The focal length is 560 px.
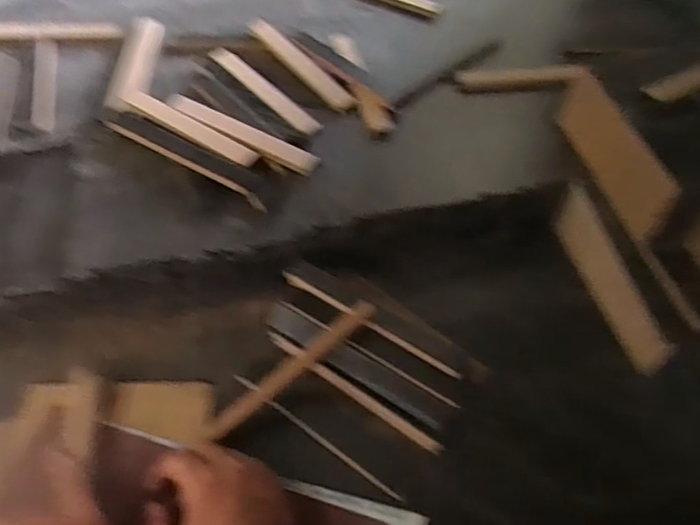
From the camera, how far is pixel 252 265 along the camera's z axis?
514mm

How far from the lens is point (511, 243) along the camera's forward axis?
1.853 feet

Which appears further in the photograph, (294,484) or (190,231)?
(190,231)

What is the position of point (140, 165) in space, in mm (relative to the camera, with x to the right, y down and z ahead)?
(-211, -98, 566)

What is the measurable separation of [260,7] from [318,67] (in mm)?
178

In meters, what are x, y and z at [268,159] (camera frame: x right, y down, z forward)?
(-0.080, -0.101, 0.555)

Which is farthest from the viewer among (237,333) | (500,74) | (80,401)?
(500,74)

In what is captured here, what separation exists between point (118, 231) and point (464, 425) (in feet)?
1.181

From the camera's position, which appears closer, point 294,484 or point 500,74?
point 294,484

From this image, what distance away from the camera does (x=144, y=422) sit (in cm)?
47.7

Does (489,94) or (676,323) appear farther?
(489,94)

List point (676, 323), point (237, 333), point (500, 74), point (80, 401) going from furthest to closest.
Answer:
point (500, 74), point (237, 333), point (80, 401), point (676, 323)

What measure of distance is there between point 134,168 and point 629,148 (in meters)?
0.459

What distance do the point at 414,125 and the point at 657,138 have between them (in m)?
0.272

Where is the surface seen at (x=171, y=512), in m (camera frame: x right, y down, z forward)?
(-0.131, 0.184, 0.415)

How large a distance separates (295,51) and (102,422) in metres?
0.449

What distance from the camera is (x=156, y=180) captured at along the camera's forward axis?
0.553m

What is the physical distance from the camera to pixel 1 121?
0.608 meters

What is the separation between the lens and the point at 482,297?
56.7 cm

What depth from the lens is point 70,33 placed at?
0.691m

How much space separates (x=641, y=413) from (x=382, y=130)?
0.365 metres

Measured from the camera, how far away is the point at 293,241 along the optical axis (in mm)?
515

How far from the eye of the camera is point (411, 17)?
710 mm
